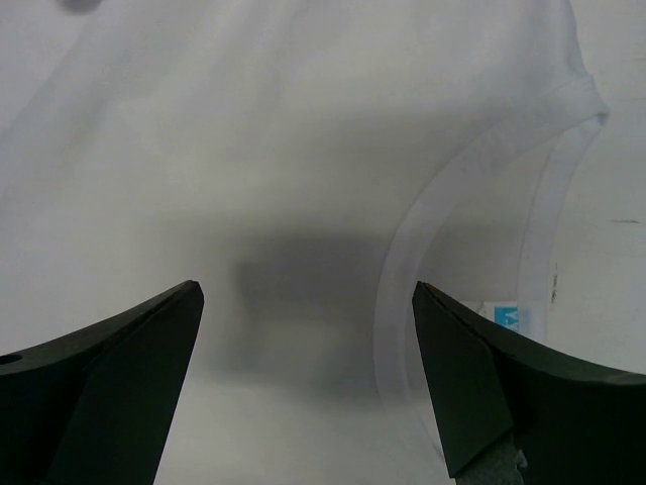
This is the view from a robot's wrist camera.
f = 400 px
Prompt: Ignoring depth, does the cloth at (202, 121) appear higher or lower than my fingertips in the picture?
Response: Higher

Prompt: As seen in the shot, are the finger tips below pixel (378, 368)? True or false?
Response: False

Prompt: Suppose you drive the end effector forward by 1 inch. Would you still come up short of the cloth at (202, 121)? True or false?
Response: True

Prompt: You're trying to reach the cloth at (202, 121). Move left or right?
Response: Left

